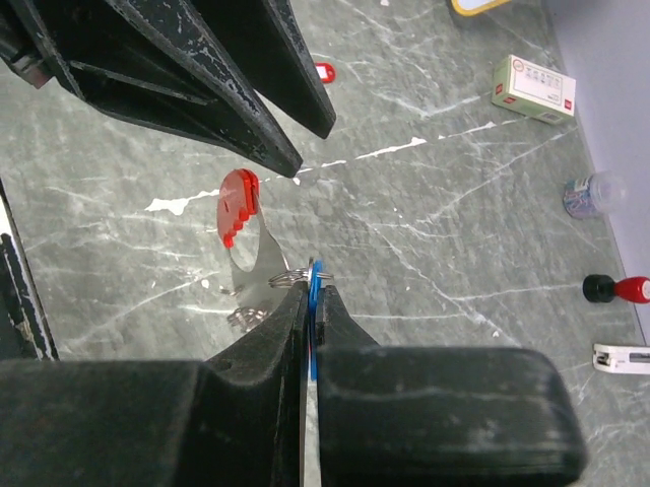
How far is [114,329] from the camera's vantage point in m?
0.357

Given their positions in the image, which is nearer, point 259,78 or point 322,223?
point 259,78

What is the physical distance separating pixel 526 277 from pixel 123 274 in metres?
0.482

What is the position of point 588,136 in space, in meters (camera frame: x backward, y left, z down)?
(-0.599, -0.388, -0.158)

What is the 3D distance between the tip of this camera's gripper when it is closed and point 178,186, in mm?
287

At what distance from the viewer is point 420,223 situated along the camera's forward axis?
18.90 inches

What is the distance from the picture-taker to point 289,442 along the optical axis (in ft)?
0.221

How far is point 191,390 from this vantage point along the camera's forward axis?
0.105 feet

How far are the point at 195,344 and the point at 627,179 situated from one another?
625 mm

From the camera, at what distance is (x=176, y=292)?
378mm

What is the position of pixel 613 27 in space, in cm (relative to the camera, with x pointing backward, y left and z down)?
(-54.2, -38.6, -29.2)

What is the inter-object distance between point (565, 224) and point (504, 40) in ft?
0.900

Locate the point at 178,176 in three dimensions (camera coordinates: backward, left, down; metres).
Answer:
(-0.387, 0.150, -0.063)

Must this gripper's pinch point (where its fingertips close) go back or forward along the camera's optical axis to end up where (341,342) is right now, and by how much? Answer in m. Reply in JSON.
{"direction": "back", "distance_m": 0.063}

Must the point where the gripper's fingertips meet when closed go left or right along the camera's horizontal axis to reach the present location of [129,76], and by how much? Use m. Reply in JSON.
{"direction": "left", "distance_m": 0.062}

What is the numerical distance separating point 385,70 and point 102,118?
0.314m

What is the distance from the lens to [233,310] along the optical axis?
39.3 cm

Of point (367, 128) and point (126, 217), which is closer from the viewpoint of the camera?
point (126, 217)

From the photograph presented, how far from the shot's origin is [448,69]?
1.688 ft

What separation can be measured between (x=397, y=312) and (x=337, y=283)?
8.1 cm

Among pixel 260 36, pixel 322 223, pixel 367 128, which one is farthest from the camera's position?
pixel 367 128

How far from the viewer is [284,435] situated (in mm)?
62

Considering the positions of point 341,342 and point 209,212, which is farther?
point 209,212

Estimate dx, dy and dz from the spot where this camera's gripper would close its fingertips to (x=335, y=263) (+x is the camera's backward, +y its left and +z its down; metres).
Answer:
(-0.288, -0.006, 0.008)

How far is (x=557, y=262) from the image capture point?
1.817 ft

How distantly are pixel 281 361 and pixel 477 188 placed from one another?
1.608 feet

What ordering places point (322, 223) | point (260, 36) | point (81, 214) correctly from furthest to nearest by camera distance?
1. point (322, 223)
2. point (81, 214)
3. point (260, 36)
